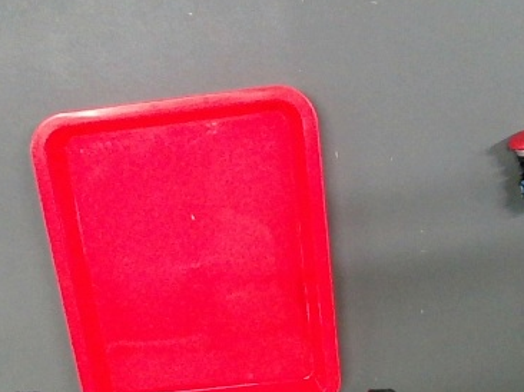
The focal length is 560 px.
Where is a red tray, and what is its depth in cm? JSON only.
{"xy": [185, 211], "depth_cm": 54.7}
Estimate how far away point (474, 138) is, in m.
0.532
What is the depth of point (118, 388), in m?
0.596
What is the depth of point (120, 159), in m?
0.535
